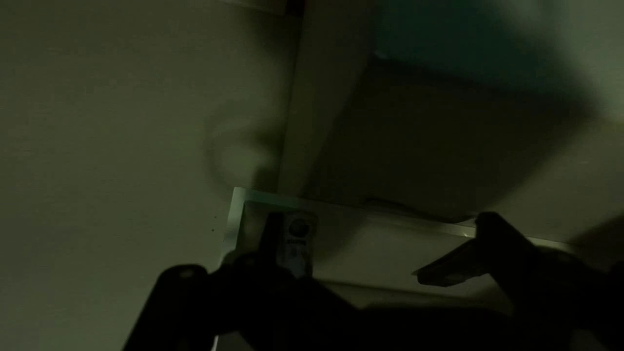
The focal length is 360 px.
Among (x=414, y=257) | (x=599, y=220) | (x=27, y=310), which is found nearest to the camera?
(x=599, y=220)

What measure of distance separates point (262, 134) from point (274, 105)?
0.256ft

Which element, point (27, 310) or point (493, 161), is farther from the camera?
point (27, 310)

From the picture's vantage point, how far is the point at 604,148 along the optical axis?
259 millimetres

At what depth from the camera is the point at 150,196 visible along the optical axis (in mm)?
747

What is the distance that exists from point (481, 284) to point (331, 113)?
0.534 m

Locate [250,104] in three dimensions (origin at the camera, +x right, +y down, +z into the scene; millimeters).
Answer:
(-147, -169, 830)

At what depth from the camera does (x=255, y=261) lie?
4.56 inches

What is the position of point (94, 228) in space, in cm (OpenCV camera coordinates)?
(-43.9, 10.3, 71.7)

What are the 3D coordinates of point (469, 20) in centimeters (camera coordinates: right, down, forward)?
(9.4, -9.5, 21.6)

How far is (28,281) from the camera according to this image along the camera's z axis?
2.249ft

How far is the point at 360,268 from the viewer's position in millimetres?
604

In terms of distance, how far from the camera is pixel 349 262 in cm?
57.0

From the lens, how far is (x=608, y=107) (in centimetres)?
22.6

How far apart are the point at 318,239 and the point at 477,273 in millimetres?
208

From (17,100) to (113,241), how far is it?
350 mm

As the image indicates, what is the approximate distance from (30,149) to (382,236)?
0.721 meters

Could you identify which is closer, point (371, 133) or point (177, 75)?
point (371, 133)

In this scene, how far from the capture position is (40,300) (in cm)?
68.6

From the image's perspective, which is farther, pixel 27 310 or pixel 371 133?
pixel 27 310

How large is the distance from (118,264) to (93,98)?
354mm

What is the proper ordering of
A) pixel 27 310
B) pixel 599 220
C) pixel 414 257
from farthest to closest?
pixel 27 310, pixel 414 257, pixel 599 220

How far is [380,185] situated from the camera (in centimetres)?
34.7
